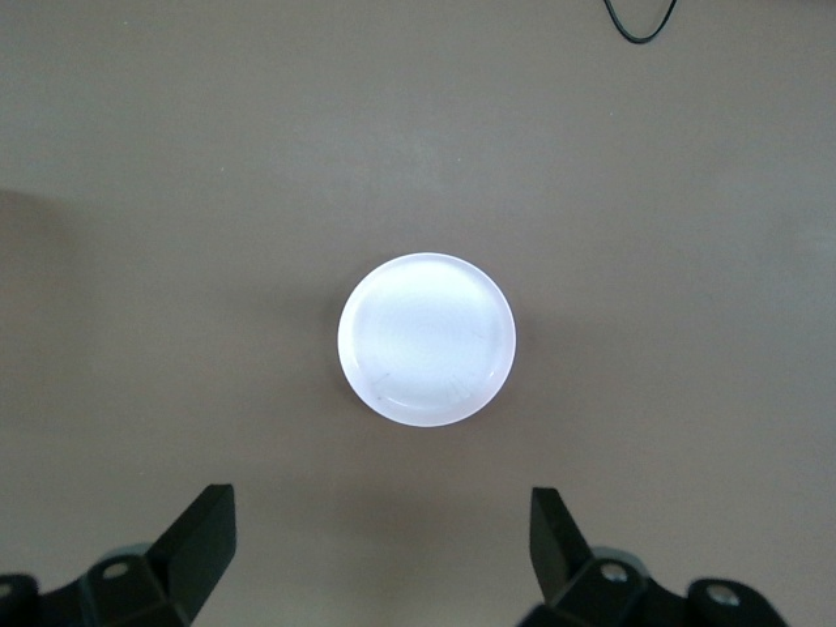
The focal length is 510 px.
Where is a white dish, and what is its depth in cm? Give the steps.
Position in the image: (425, 336)
Edges: (364, 401), (488, 277)
Span in pixels = sqrt((488 - 364)^2 + (401 - 277)^2) = 175 px
Actual span: about 18.6 cm
Distance from the camera = focal length * actual span / span in pixels = 510 * 18.6 / 175 = 54.2 cm
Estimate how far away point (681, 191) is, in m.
0.52
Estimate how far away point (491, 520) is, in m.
0.58
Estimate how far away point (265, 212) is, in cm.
51.9
